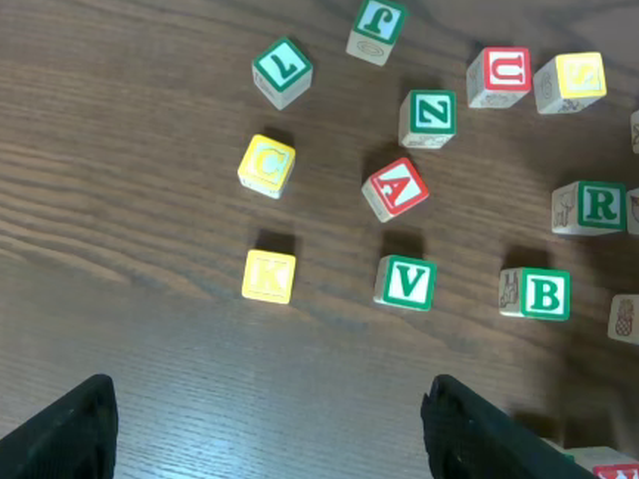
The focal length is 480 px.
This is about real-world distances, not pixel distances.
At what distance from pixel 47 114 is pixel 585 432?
1.412 ft

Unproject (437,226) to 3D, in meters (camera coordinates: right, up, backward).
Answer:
(0.080, 0.009, -0.342)

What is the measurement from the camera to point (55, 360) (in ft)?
1.02

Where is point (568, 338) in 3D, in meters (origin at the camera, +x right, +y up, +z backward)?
(0.165, -0.066, -0.340)

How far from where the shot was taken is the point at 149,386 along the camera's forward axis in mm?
313

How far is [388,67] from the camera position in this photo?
35.3cm

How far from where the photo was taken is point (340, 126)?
13.56 inches

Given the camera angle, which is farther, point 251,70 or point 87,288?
point 251,70

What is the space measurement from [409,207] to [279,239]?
0.09m

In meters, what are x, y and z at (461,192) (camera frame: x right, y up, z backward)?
(0.097, 0.033, -0.346)

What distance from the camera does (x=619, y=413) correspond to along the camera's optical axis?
1.105 ft

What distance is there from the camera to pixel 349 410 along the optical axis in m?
0.32

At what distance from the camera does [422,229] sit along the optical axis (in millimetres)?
340

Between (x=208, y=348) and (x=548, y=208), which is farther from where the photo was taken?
(x=548, y=208)

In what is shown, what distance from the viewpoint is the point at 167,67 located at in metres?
0.34

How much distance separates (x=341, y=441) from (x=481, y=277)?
0.475 feet

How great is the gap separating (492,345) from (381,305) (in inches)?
3.06

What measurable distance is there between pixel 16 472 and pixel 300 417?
0.28 m

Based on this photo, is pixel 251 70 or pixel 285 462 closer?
pixel 285 462

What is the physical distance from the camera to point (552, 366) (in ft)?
1.10

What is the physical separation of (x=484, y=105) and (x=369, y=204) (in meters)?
0.11
